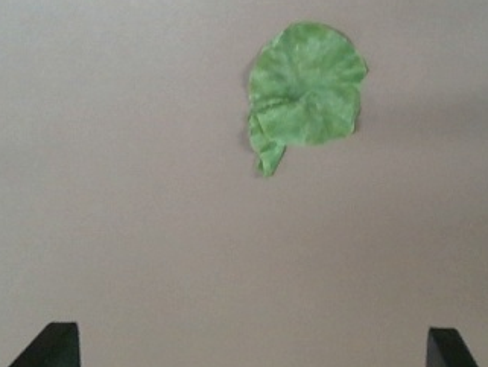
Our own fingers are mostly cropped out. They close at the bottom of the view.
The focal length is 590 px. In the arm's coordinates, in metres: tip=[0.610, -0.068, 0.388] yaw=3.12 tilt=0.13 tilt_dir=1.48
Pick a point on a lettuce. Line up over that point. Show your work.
Lettuce: at (304, 95)
Spot straight below the gripper: (284, 108)
Offset right in the image: about 0.020 m
Offset up in the image: about 0.011 m
Image right, in the arm's axes = (cos(yaw), sin(yaw)) = (cos(3.12), sin(3.12)) = (-1.000, 0.022)
Image up, in the arm's axes = (-sin(yaw), cos(yaw)) = (-0.022, -1.000)
Move = offset right * image right + offset up * image up = 0.020 * (-1.000, 0.022) + 0.011 * (-0.022, -1.000) = (-0.020, -0.011) m
New position = tip + move = (0.610, -0.068) + (-0.020, -0.011) = (0.590, -0.079) m
Distance to move = sqrt((-0.020)^2 + (-0.011)^2) = 0.023 m
Lined up before moving (within 0.02 m)? 0.023 >= 0.02, so no
